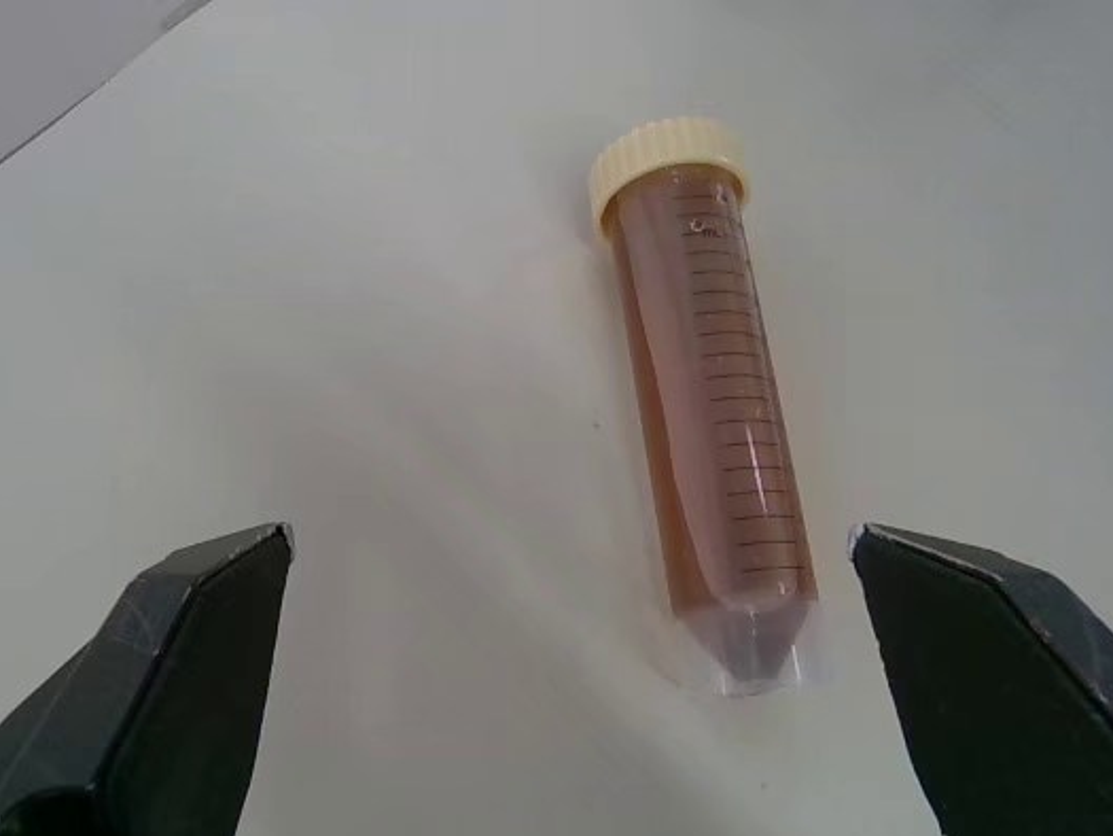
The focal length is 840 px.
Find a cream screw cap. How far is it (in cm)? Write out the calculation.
Pixel: (683, 138)
Opposite edges: (591, 181), (743, 154)
Size in pixels = sqrt((743 - 591)^2 + (181 - 154)^2) = 154 px
True size: about 3.4 cm
Depth = focal length * true size / size in pixels = 840 * 3.4 / 154 = 18.5 cm
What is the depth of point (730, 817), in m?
0.164
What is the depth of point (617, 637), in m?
0.179
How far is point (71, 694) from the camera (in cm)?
6.4
